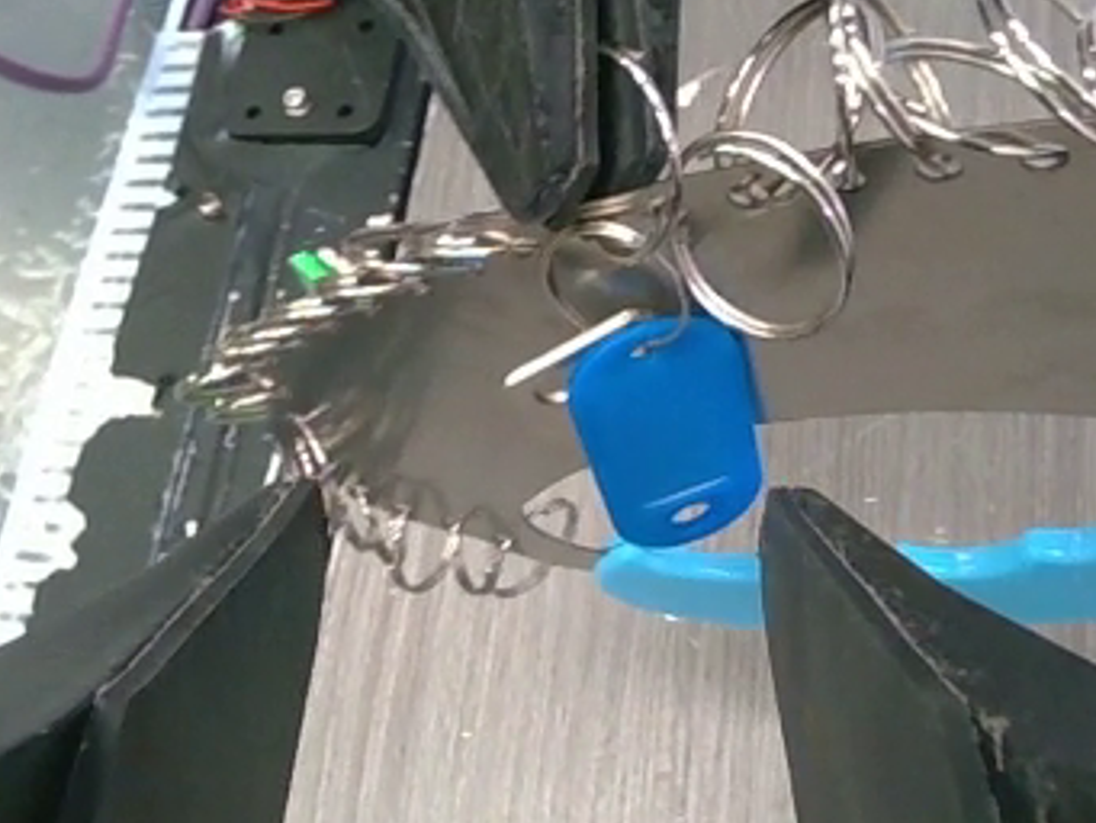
The estimated width of the glossy blue oblong tag is 2 cm.
